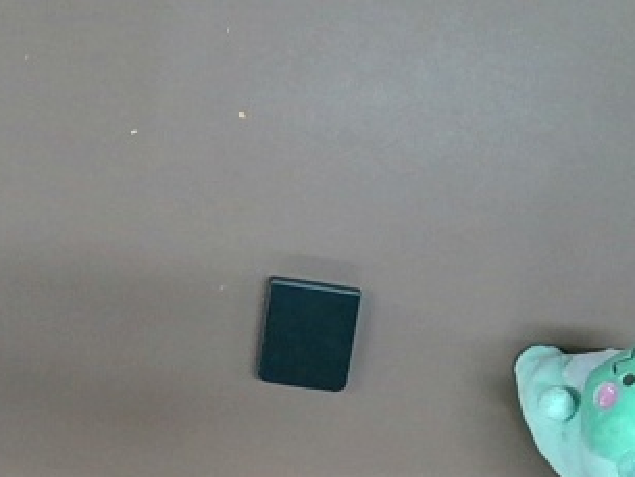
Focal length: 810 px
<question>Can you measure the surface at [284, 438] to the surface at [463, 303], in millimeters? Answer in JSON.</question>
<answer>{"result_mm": 181}</answer>
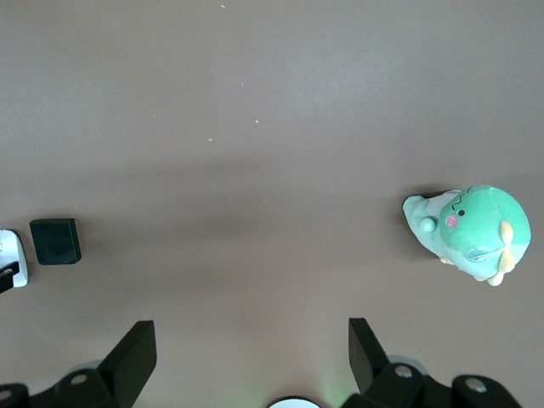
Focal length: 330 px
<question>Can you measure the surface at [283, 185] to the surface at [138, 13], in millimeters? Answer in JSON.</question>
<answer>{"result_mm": 353}</answer>
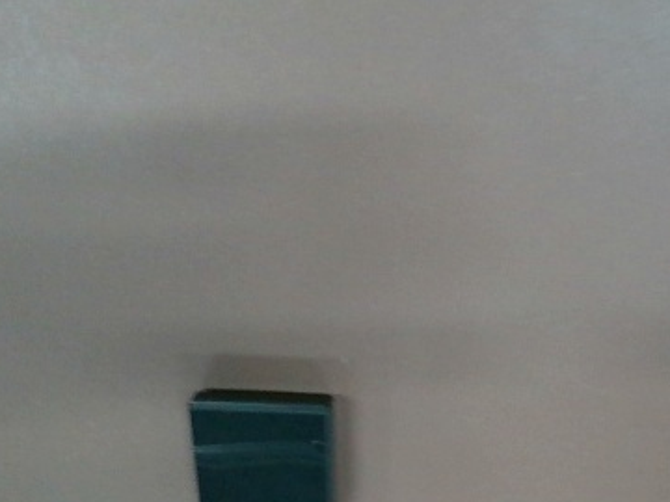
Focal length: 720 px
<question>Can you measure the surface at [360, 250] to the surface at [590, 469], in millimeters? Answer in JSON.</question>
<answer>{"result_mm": 169}</answer>
